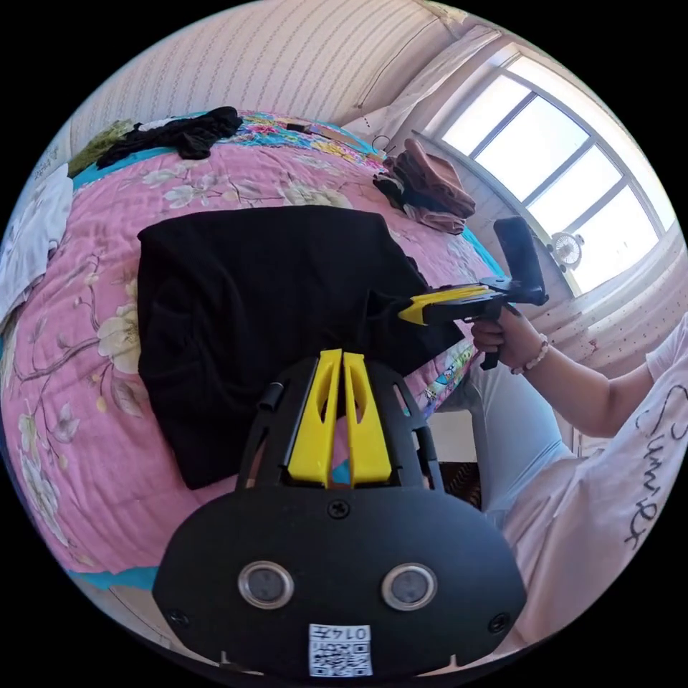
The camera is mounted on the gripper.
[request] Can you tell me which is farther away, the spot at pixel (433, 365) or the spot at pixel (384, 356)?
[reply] That's the spot at pixel (433, 365).
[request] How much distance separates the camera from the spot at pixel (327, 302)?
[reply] I'd estimate 10 inches.
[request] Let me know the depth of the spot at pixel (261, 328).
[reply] Estimated at 8 inches.
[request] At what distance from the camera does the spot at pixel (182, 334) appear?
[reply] Its depth is about 6 inches.
